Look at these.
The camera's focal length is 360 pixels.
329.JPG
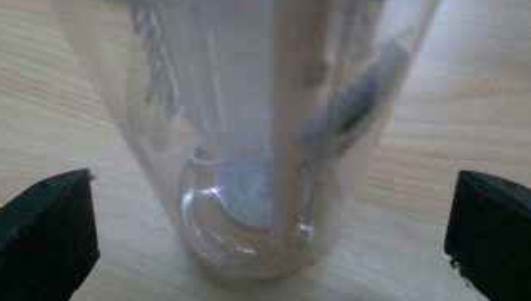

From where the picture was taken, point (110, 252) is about 13.8 cm away.
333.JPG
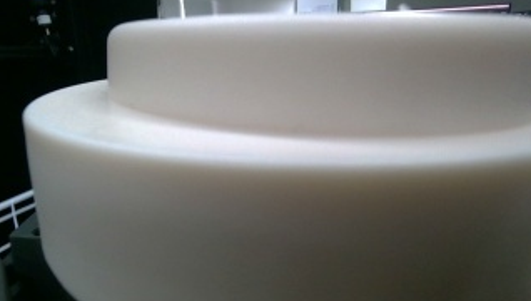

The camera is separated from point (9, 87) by 110.7 cm.
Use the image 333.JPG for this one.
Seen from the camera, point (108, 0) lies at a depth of 114.2 cm.
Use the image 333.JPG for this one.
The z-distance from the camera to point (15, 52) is 108.4 cm.
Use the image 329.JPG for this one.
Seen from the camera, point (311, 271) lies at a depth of 13.2 cm.
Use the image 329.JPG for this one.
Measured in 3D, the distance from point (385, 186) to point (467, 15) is 13.0 cm.
